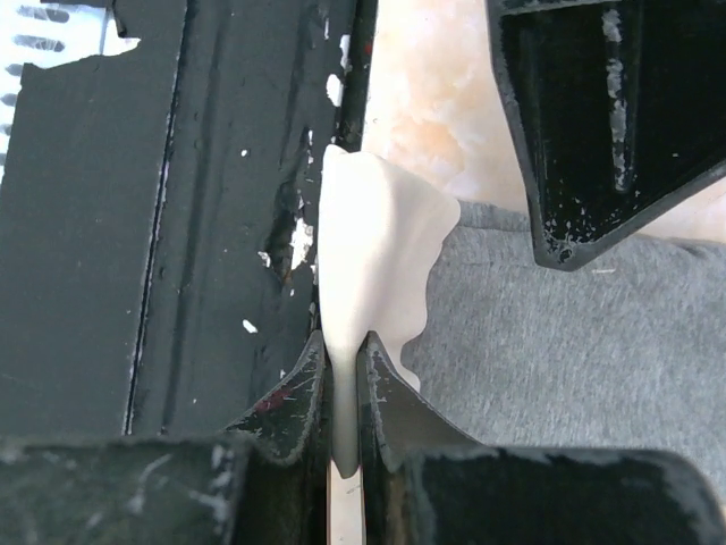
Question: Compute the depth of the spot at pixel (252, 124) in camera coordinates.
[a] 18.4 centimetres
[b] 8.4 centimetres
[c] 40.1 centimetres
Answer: a

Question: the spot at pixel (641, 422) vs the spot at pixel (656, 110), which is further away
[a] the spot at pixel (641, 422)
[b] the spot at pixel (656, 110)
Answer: a

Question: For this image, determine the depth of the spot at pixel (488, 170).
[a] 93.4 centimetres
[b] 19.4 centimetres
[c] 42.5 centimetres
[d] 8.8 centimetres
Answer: b

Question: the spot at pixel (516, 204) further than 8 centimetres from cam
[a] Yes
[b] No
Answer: a

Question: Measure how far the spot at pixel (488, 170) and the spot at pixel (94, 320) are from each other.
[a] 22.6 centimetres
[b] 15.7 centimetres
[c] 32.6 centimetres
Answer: b

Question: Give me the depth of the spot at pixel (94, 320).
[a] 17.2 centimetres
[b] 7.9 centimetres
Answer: a

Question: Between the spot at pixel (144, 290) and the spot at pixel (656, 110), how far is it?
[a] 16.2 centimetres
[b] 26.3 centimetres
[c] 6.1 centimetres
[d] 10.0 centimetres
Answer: a

